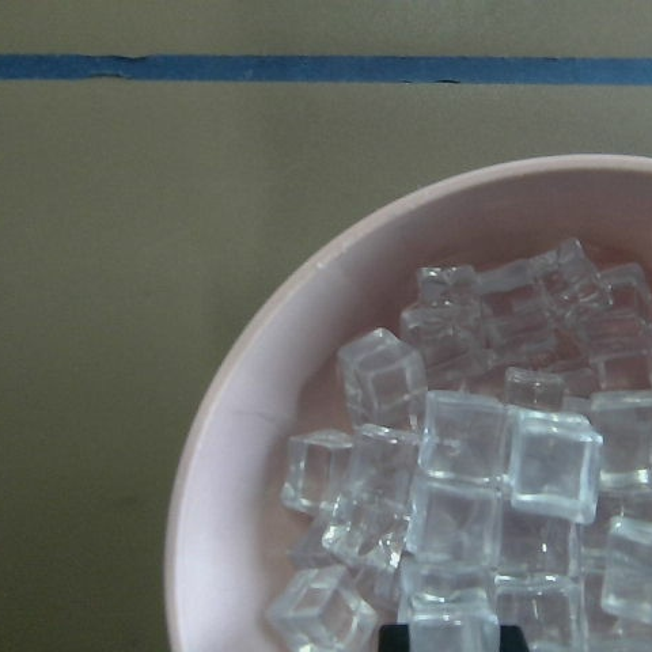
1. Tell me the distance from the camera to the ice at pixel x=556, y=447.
About 171 mm.
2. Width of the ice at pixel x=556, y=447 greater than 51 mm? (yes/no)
No
